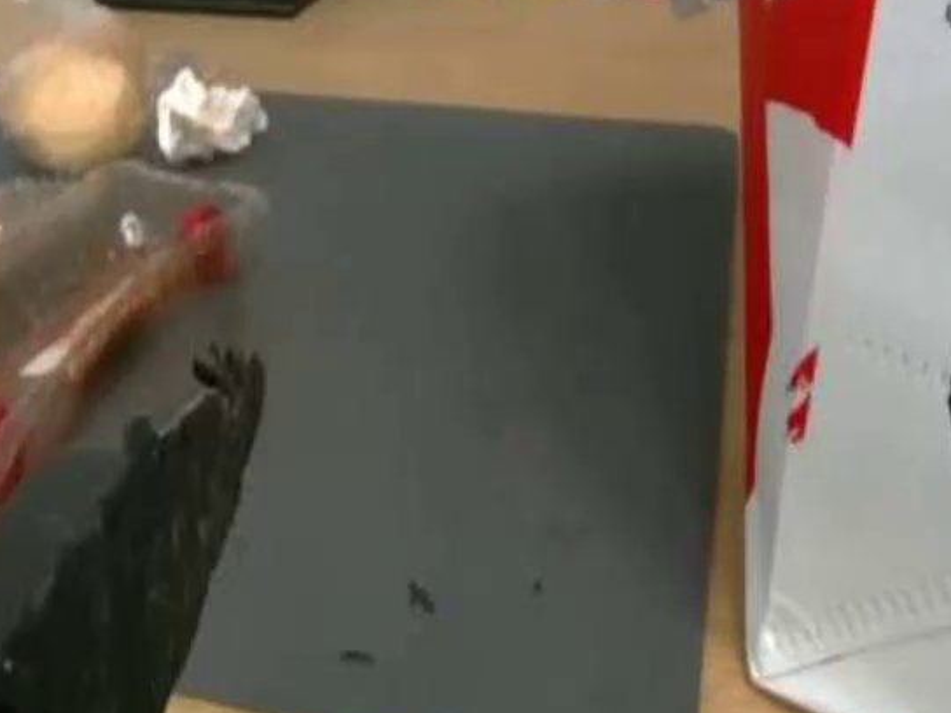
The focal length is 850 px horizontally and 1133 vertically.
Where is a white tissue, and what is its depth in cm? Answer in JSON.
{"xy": [207, 119], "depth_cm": 52.0}
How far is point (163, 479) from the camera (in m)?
0.095
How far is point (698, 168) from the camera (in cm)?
52.4
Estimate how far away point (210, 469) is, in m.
0.105
